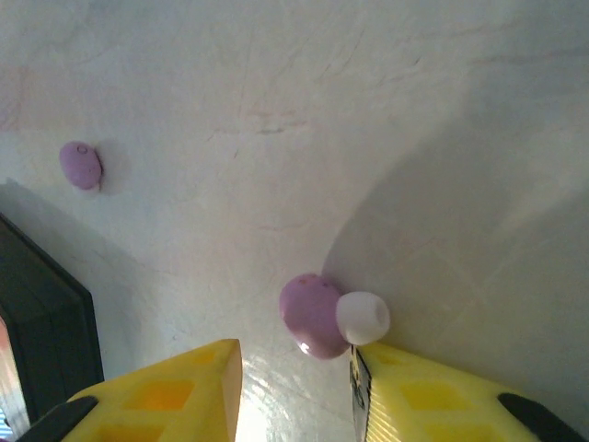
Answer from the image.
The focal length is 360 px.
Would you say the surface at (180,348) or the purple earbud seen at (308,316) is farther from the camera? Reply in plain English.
Between the surface at (180,348) and the purple earbud seen at (308,316), the object deeper in the scene is the surface at (180,348).
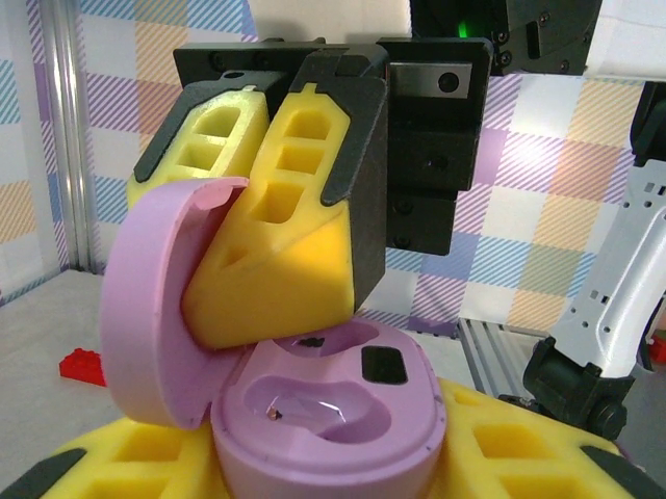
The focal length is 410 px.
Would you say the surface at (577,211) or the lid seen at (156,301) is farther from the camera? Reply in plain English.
Between the surface at (577,211) and the lid seen at (156,301), the object deeper in the scene is the surface at (577,211).
